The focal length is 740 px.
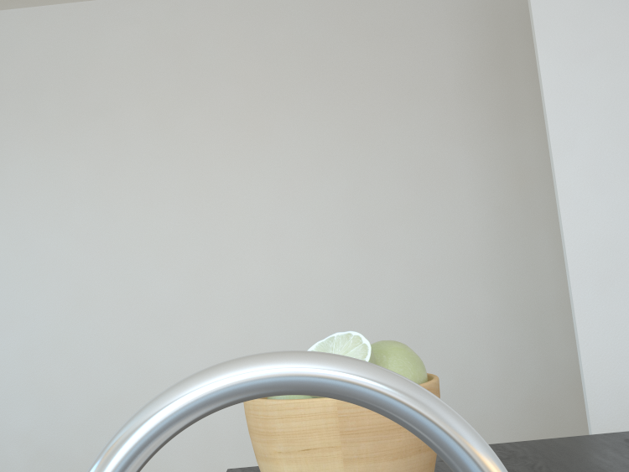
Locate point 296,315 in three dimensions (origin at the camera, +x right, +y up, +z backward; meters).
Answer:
(-0.08, -0.36, -3.33)

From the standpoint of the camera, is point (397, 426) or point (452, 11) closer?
point (397, 426)

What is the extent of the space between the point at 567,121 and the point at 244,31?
1858 mm

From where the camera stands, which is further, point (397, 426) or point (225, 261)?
point (225, 261)

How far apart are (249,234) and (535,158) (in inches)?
52.9

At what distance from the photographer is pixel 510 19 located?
11.4ft

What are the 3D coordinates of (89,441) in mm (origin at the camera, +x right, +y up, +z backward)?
(-1000, -912, -3279)

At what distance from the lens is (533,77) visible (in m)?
3.44

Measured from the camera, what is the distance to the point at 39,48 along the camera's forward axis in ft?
11.3

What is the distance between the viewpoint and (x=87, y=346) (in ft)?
10.9

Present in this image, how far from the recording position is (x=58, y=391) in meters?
3.30

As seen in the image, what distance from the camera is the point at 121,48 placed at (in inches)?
136

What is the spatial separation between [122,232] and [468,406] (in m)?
1.73

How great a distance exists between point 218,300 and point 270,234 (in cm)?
38

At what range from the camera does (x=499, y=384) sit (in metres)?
3.32

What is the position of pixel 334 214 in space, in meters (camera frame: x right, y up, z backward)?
(0.09, 0.10, -3.38)

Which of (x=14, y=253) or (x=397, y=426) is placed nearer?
(x=397, y=426)

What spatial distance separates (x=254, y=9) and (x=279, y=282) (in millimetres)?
1289

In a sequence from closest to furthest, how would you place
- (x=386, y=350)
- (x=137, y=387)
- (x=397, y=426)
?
(x=397, y=426)
(x=386, y=350)
(x=137, y=387)

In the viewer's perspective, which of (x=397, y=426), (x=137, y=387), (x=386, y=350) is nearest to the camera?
(x=397, y=426)

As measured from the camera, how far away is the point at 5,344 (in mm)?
3313

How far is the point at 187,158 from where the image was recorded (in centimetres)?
340

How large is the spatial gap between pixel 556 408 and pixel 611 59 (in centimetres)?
178
